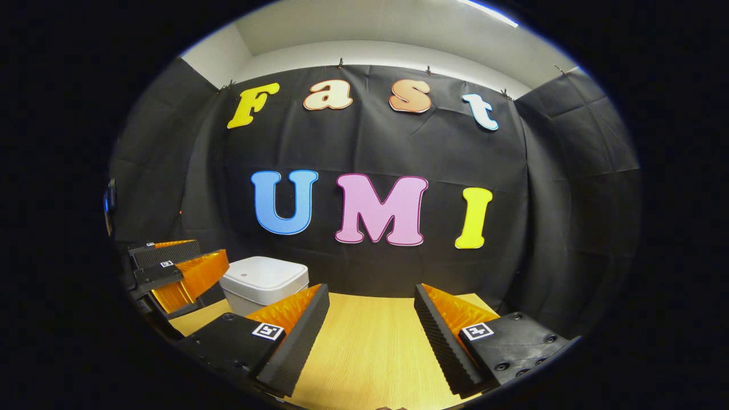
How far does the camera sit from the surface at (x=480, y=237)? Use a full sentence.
The distance from the camera to the surface at (x=480, y=237) is 68.0 cm.
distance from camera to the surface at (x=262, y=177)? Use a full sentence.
In this image, the depth of the surface at (x=262, y=177) is roughly 67.7 cm.
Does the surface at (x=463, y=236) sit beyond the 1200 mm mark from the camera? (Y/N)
N
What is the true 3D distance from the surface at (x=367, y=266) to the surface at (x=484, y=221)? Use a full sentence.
The surface at (x=367, y=266) and the surface at (x=484, y=221) are 55.3 cm apart.
